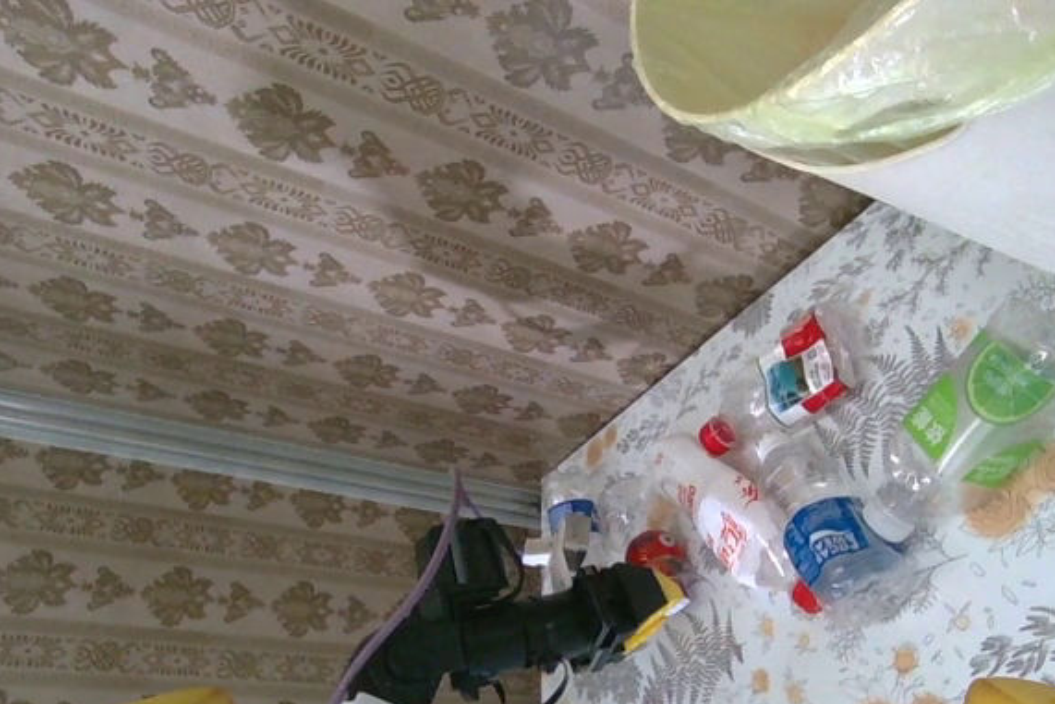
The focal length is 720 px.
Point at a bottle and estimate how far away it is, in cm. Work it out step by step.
Position in the image: (983, 420)
Edge pixels: (930, 389), (1019, 467)
Apparent span = √((1019 − 930)² + (467 − 389)²) = 118 px
Physical span ≈ 6.7 cm
Distance = focal length × physical span / apparent span = 720 × 6.7 / 118 = 40.9 cm
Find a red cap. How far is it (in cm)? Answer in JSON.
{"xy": [717, 435], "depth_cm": 63.9}
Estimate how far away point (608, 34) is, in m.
0.462
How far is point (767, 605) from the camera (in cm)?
59.2
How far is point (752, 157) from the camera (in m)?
0.553
